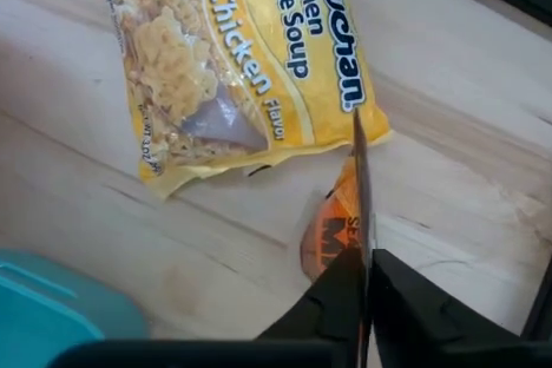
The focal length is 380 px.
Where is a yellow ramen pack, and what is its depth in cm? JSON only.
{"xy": [249, 80], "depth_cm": 15.6}
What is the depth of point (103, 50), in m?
0.188
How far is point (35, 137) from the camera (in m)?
0.183
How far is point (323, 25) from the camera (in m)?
0.160
